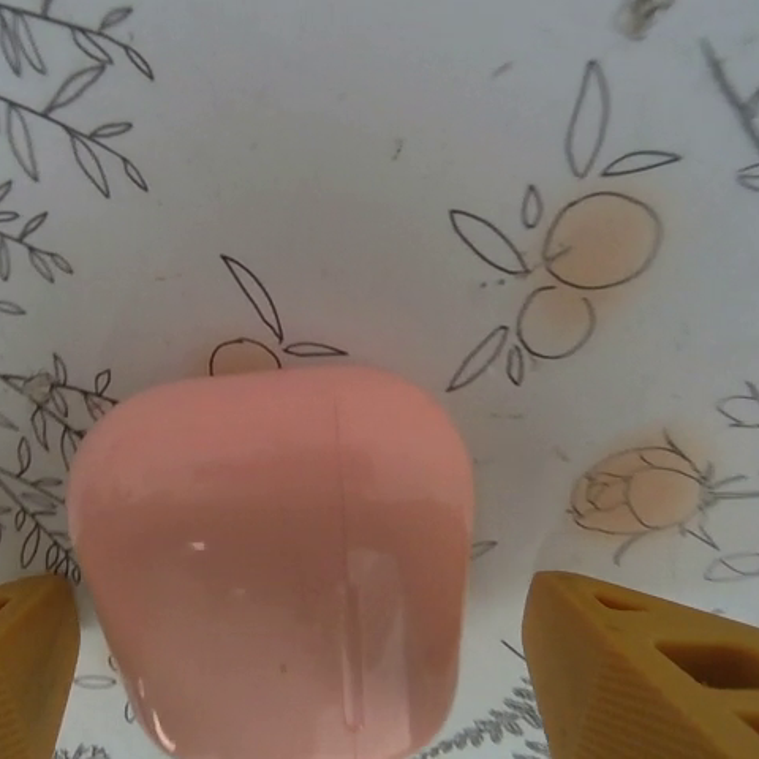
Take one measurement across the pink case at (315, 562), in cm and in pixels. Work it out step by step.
Real size ≈ 4.2 cm
Edges: (79, 562), (468, 562)
Size in the image = 468 - 79 = 389 px
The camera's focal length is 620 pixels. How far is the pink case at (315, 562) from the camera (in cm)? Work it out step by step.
Depth = focal length · real size / size in the image = 620 · 4.2 / 389 = 6.7 cm
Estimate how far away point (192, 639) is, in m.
0.067
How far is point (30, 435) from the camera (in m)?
0.078
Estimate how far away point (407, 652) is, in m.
0.069
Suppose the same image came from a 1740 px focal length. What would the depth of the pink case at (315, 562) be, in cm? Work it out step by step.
Depth = focal length · real size / size in the image = 1740 · 4.2 / 389 = 18.8 cm
